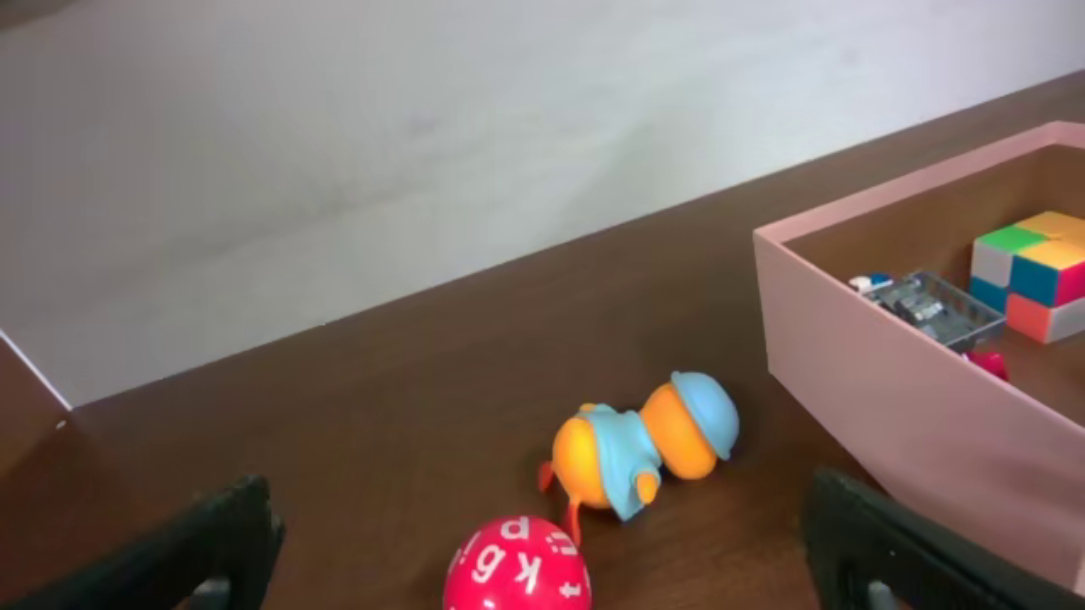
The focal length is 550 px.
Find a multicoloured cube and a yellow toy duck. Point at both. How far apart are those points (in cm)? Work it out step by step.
Multicoloured cube: at (1029, 255), depth ~ 29.8 cm
Yellow toy duck: at (616, 446), depth ~ 28.7 cm
Offset across the image ~ 25.0 cm
Depth offset = 29.8 - 28.7 = 1.1 cm
Total distance = sqrt(offset across the image**2 + depth offset**2) = sqrt(25.0**2 + 1.1**2) = 25.0 cm
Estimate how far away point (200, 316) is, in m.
0.616
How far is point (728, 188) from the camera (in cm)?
62.7
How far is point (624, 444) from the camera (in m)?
0.290
